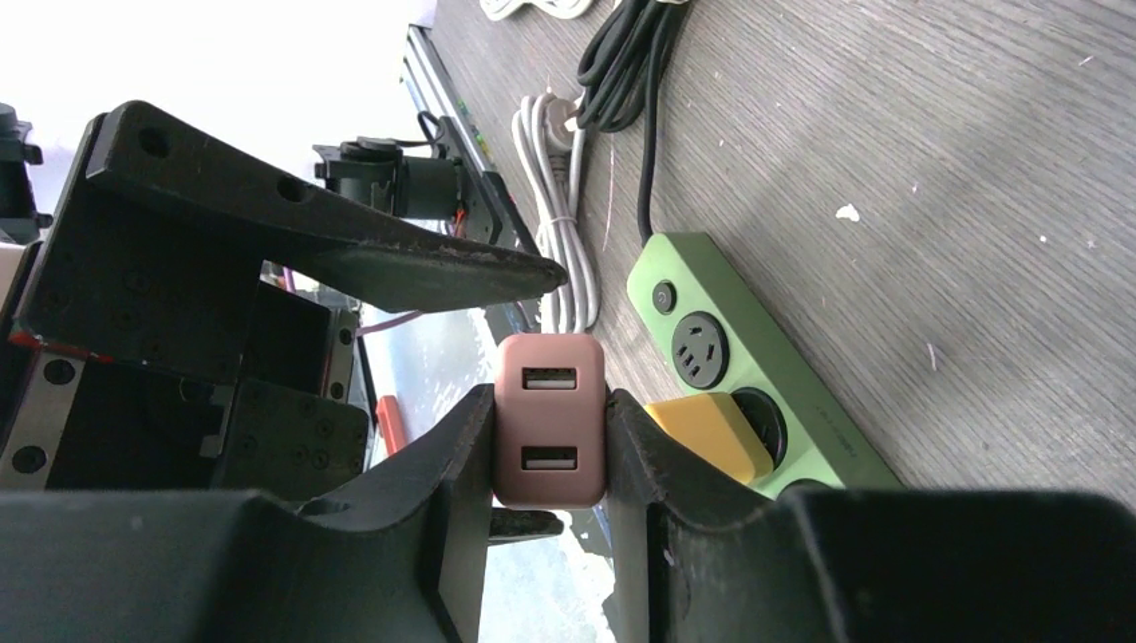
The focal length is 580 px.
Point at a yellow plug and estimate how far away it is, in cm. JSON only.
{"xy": [699, 418], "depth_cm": 23.2}
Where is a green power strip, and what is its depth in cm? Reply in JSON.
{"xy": [728, 348], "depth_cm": 25.6}
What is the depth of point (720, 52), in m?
0.288
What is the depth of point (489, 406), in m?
0.125
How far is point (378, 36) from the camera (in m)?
0.760
